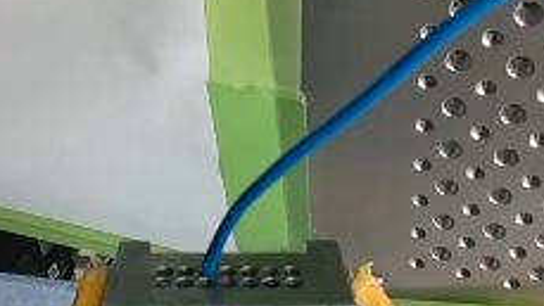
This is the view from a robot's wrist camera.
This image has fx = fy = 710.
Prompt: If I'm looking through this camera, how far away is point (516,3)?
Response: 241 mm

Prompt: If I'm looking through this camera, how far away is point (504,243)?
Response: 310 mm

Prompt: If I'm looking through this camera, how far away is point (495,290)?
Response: 330 mm

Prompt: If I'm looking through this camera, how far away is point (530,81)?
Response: 258 mm

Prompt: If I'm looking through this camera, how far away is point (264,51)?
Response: 289 mm

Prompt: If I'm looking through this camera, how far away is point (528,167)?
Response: 281 mm

